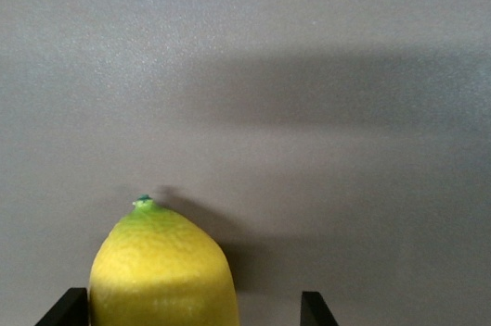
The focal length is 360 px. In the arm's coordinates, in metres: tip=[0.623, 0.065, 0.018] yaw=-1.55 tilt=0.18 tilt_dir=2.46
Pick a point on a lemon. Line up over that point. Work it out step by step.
Lemon: pixel (163, 303)
Where the gripper would land: (195, 308)
Offset right in the image: about -0.007 m
Offset up in the image: about 0.022 m
Image right, in the arm's axes = (cos(yaw), sin(yaw)) = (cos(-1.55), sin(-1.55)) = (0.021, -1.000)
Image up, in the arm's axes = (-sin(yaw), cos(yaw)) = (1.000, 0.021)
Move = offset right * image right + offset up * image up = -0.007 * (0.021, -1.000) + 0.022 * (1.000, 0.021) = (0.022, 0.007) m
Goal = tip + move = (0.623, 0.065) + (0.022, 0.007) = (0.645, 0.072) m
Distance to move = sqrt(0.022^2 + 0.007^2) = 0.023 m
Lined up to begin with (within 0.02 m)? 0.023 >= 0.02, so no
